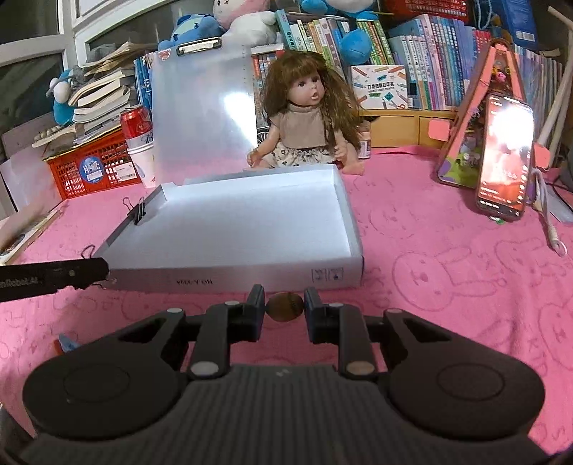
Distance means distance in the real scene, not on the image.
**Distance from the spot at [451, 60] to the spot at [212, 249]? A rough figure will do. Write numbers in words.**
sixty-three centimetres

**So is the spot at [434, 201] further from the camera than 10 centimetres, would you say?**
yes

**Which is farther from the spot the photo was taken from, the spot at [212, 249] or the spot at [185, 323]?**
the spot at [212, 249]

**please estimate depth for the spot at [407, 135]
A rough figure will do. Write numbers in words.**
fifty centimetres

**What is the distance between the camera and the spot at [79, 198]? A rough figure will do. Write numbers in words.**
fifty-nine centimetres

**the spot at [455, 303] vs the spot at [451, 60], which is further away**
the spot at [451, 60]

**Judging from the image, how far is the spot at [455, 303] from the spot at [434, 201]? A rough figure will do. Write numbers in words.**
nineteen centimetres

